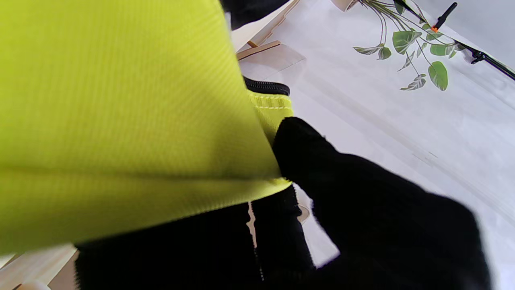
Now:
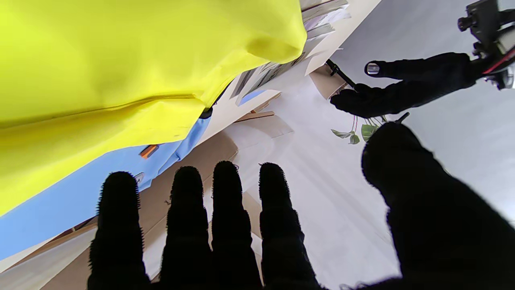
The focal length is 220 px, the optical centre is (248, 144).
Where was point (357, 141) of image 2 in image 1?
[388, 54]
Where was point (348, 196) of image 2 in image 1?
[378, 121]
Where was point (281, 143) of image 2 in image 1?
[292, 75]
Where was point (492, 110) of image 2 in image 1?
out of view
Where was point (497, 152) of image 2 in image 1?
out of view
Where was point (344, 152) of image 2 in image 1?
[371, 71]
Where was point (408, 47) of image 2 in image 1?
out of view
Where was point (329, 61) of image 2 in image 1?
out of view
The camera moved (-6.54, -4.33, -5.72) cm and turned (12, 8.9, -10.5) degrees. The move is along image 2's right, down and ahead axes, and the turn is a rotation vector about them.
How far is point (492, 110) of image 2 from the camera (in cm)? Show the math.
Same point in image 1: out of view, so can't triangulate
Estimated depth ≈ 75.9 cm
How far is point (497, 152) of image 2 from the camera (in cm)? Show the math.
Same point in image 1: out of view, so can't triangulate
Estimated depth ≈ 79.7 cm
